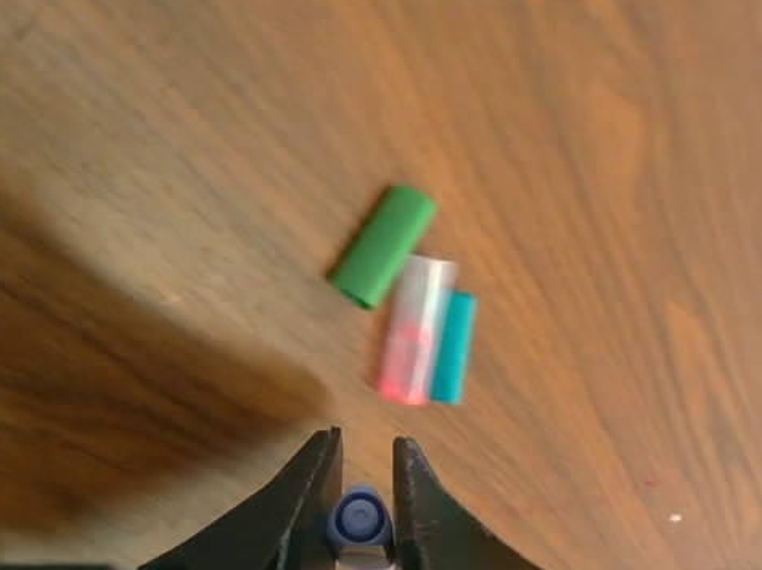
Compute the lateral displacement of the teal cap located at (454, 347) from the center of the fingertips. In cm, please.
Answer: Right 2.3 cm
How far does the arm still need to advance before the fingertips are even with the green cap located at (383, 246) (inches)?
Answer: 1.4 in
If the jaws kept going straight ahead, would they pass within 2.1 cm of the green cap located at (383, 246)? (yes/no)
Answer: No
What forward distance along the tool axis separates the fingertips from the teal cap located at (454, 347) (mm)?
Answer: 32 mm
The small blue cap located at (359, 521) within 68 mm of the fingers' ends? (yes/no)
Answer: Yes
